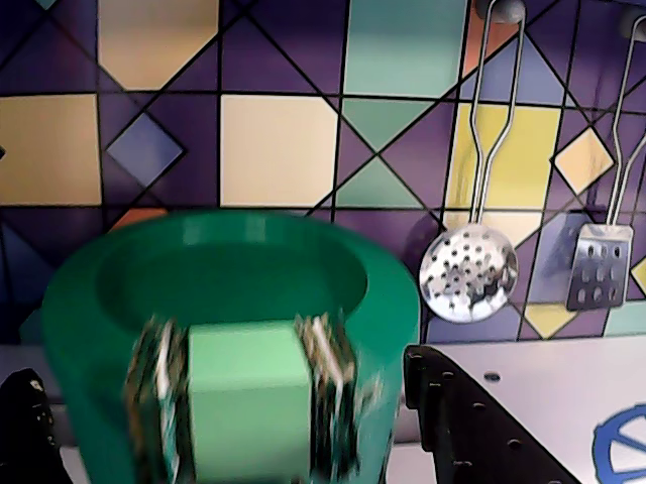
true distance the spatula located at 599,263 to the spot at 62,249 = 303 millimetres
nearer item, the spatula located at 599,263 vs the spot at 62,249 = the spot at 62,249
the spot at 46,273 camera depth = 332 millimetres
